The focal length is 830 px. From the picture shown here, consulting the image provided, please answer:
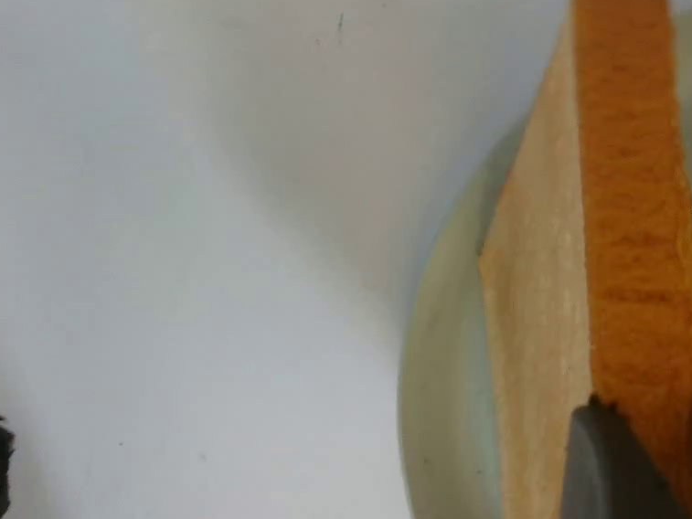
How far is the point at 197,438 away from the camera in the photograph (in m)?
0.342

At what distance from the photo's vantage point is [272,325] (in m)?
0.328

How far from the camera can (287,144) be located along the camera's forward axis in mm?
348

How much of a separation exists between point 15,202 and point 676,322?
0.478 metres

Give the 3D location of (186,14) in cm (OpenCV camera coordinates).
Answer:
(-8.3, -12.7, 42.9)

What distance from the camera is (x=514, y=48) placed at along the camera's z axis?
0.923 feet

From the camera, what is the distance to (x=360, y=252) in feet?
1.004

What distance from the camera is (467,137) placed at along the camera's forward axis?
0.286 m

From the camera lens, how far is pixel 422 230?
28.9cm

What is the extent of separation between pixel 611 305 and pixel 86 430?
343 mm

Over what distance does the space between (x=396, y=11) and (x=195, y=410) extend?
0.597ft

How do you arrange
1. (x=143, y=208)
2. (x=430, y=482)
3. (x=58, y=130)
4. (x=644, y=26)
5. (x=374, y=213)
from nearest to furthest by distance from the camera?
1. (x=644, y=26)
2. (x=430, y=482)
3. (x=374, y=213)
4. (x=143, y=208)
5. (x=58, y=130)

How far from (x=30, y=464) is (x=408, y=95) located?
0.915 feet

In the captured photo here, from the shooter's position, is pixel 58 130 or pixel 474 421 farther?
pixel 58 130

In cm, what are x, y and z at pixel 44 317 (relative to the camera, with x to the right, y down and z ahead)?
(-16.6, 3.2, 45.3)

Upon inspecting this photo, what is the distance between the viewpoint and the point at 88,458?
0.393 metres

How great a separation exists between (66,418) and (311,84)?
0.210 metres

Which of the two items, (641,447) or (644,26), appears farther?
(644,26)

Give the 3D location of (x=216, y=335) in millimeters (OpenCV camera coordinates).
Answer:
(-55, 32, 350)

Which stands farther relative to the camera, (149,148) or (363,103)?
(149,148)

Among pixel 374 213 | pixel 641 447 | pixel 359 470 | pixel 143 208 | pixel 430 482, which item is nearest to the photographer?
pixel 641 447

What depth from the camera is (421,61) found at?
0.308 metres

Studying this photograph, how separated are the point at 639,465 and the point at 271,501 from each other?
0.758 feet
